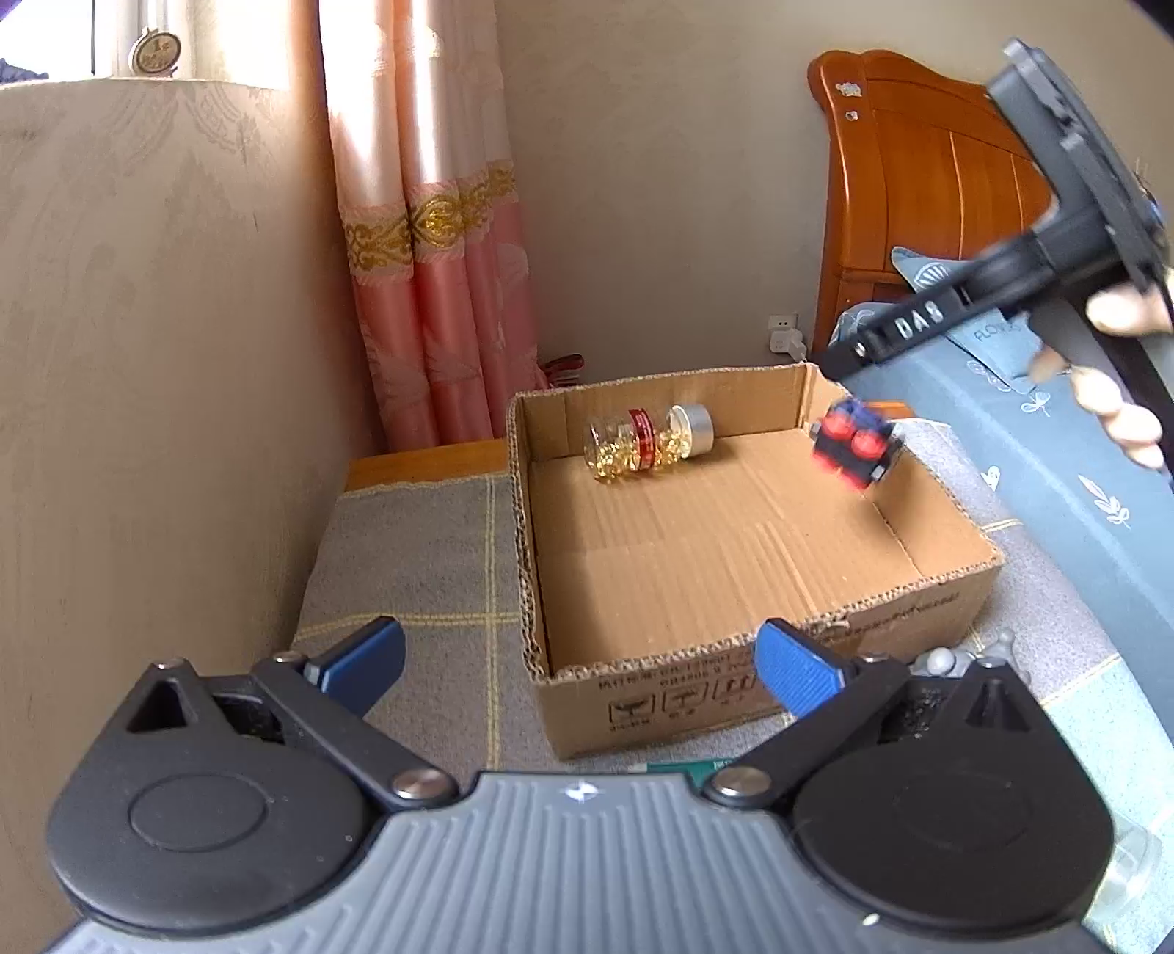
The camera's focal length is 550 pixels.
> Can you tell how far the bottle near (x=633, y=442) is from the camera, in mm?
385
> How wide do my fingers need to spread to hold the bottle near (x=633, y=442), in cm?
4.3
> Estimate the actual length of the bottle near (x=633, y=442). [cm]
9.8
